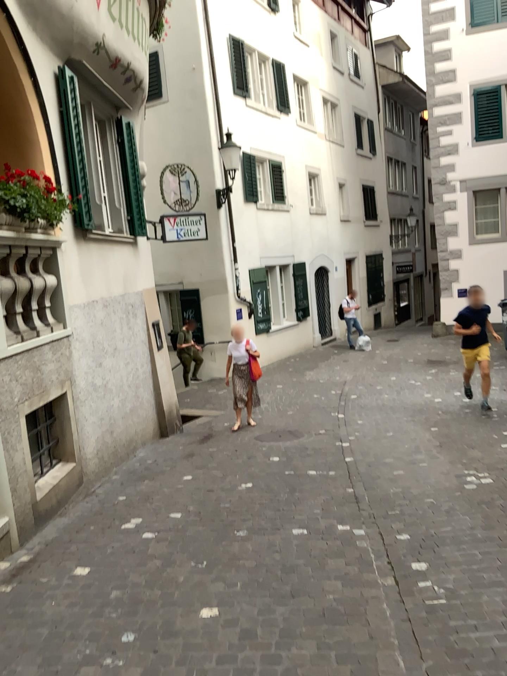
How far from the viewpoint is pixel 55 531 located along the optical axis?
437 centimetres

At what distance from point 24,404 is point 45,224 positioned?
1.47 metres

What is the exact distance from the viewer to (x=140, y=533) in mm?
4246

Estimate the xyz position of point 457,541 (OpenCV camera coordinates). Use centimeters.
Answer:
(135, 137, 378)

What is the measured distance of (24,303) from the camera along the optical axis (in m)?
4.59

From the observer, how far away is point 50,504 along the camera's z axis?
4836 millimetres

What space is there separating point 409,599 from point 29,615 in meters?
2.08

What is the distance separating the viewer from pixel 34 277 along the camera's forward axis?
4.70 metres

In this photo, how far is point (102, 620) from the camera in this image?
3012 mm

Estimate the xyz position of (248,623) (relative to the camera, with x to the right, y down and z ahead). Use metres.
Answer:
(-0.03, 1.49, 2.93)

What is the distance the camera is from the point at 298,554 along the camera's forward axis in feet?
12.4

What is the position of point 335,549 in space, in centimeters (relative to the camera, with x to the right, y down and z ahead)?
(55, 144, 382)

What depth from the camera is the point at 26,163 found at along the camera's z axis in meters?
4.98

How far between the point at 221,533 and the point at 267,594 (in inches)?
39.6

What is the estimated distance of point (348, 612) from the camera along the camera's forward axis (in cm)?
299
